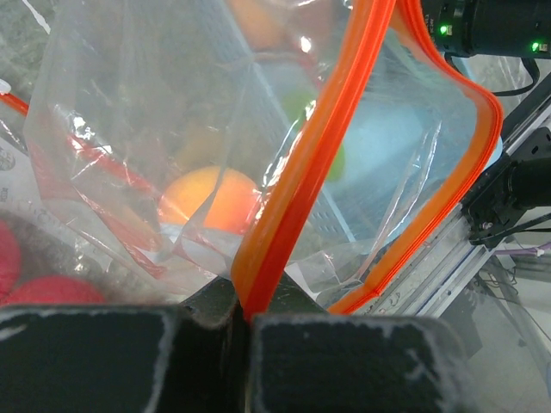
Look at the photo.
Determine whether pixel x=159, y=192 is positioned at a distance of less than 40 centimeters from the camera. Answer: yes
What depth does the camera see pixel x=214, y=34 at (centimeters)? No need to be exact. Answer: 30 centimeters
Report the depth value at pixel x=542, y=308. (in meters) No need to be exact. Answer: 0.92 meters
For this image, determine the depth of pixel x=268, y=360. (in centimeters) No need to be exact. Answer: 3 centimeters
